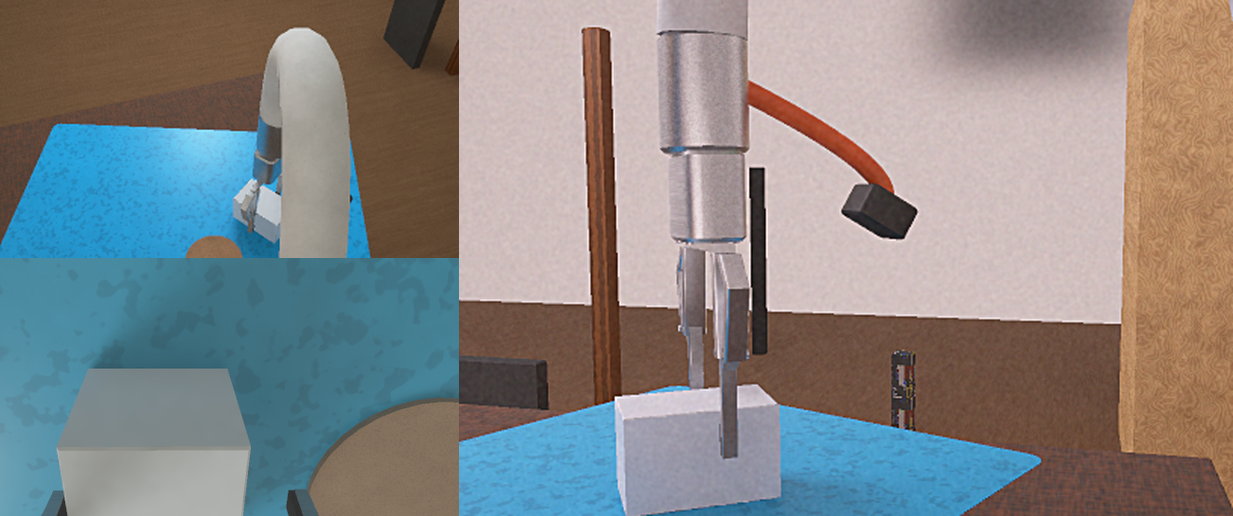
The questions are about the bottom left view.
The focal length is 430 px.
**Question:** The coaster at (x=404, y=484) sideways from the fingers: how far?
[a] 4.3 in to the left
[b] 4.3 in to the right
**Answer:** [b]

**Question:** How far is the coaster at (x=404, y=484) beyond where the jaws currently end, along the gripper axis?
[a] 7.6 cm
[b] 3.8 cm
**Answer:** [b]

